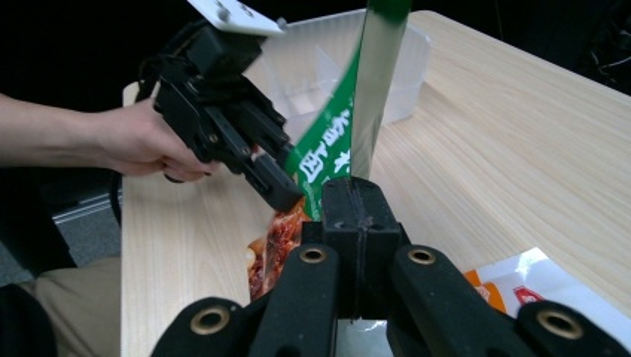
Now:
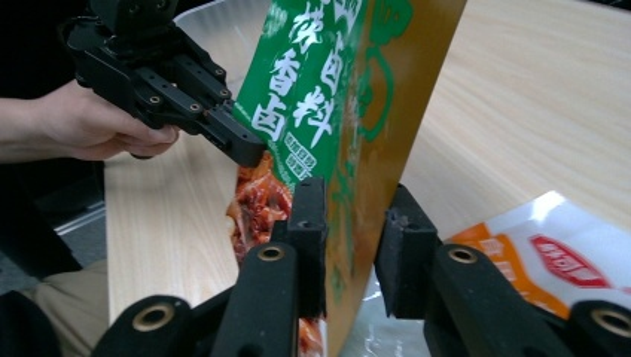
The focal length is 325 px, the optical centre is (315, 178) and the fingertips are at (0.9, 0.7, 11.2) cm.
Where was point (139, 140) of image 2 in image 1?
[183, 165]
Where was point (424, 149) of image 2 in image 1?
[425, 193]
